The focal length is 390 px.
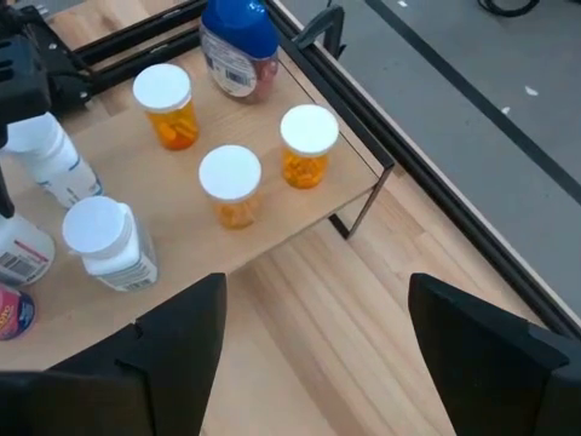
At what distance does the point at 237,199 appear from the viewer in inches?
11.19

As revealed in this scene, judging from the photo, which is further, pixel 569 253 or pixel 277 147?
pixel 569 253

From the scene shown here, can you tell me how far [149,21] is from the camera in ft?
1.974

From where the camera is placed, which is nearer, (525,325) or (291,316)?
(525,325)

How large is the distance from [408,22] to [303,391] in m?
1.928

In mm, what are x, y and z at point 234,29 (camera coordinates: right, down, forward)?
(-45, -151, 314)

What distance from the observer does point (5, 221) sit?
0.873 ft

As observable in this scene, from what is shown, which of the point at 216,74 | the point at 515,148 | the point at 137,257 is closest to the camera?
the point at 137,257

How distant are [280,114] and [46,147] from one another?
0.209 metres

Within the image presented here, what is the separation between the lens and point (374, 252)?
494 mm

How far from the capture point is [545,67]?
5.915 ft

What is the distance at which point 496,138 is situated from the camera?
5.322ft

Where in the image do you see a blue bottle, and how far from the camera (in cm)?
[237, 44], 32.3 cm

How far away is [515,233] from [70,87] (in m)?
1.475

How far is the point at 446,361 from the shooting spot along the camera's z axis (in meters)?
0.087

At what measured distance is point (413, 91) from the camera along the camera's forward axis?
170.4 cm

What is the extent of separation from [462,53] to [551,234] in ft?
2.974

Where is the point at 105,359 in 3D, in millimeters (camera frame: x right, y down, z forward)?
(-29, 22, 60)
